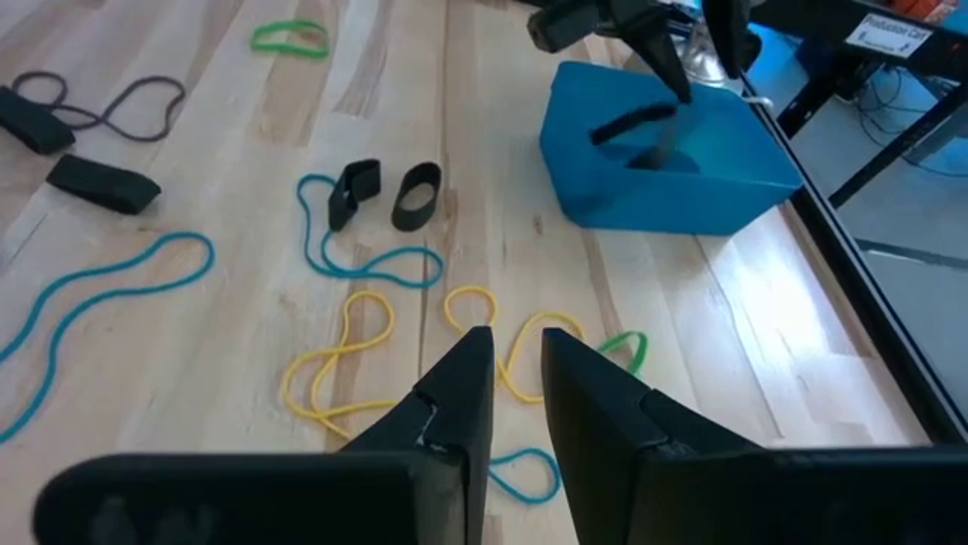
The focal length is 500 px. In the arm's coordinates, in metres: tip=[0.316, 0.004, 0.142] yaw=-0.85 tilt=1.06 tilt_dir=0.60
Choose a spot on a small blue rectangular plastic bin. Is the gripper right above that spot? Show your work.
Small blue rectangular plastic bin: at (673, 199)
Where the gripper would land: (431, 519)
Error right in the image ≈ 0.158 m
Error up in the image ≈ 0.213 m
Image right, in the arm's axes = (cos(yaw), sin(yaw)) = (cos(-0.85), sin(-0.85)) = (0.660, -0.751)
Image up, in the arm's axes = (-sin(yaw), cos(yaw)) = (0.751, 0.660)
Move = error right × image right + error up × image up = 0.158 × (0.660, -0.751) + 0.213 × (0.751, 0.660) = (0.264, 0.022) m
Target = tip + move = (0.316, 0.004) + (0.264, 0.022) = (0.580, 0.026) m
Length of the move = √(0.264² + 0.022²) = 0.265 m
Lined up (within 0.02 m)? 0.265 ≥ 0.02, so no
